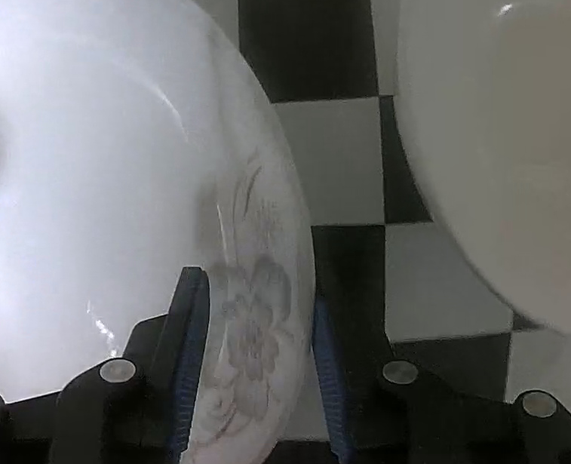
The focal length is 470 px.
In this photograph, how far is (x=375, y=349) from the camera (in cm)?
9.1

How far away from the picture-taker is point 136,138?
0.147 metres

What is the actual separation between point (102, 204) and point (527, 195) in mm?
140

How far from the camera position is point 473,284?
0.473 ft

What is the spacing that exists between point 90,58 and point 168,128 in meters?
0.039

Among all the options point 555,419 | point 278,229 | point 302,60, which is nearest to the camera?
point 555,419

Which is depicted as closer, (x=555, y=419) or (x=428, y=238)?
(x=555, y=419)

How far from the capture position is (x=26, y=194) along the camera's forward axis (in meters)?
0.158

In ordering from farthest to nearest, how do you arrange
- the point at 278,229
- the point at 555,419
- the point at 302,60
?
1. the point at 302,60
2. the point at 278,229
3. the point at 555,419

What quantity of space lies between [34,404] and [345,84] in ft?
0.406

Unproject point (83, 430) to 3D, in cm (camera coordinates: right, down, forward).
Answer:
(-3.1, 3.3, 6.4)

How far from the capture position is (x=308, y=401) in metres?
0.159

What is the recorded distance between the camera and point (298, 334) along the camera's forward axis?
0.391ft

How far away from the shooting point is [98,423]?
6.6 centimetres

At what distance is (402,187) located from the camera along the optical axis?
14.4cm

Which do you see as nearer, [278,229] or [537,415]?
[537,415]

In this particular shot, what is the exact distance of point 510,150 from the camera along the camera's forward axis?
132 mm

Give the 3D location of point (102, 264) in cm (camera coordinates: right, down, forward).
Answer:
(-6.4, 1.3, 15.6)

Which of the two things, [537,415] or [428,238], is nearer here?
[537,415]

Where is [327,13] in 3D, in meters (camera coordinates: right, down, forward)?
(0.015, -0.070, 0.140)

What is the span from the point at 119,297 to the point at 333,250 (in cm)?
7.6

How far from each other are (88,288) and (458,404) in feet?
0.431

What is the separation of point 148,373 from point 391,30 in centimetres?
12.2
